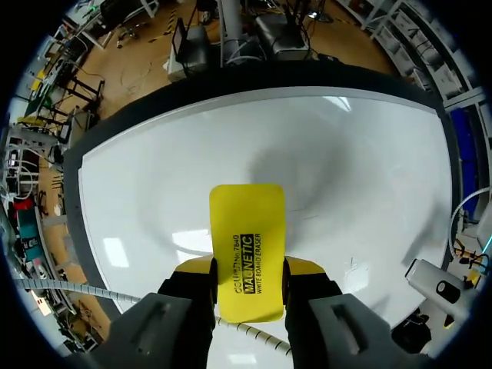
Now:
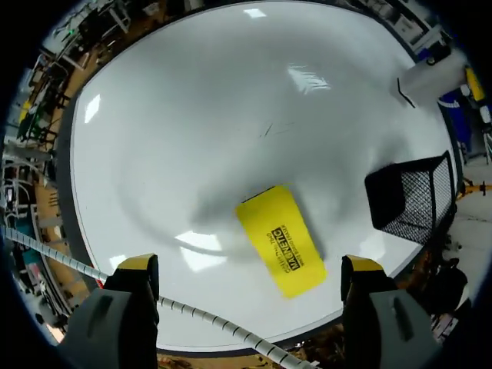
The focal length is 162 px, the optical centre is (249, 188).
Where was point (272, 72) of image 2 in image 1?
hidden
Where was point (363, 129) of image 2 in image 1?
hidden
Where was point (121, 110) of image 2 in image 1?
[150, 258]
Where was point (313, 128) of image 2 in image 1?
hidden
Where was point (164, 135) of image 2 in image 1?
hidden
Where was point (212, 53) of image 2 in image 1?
hidden
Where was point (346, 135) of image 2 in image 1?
hidden
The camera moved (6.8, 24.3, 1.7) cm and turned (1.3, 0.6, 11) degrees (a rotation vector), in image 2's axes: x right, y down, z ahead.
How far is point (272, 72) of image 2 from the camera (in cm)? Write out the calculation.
Same point in image 1: hidden, so can't triangulate
Estimated depth: about 16.0 cm
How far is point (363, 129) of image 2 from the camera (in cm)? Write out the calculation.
Same point in image 1: hidden, so can't triangulate
Estimated depth: about 15.9 cm
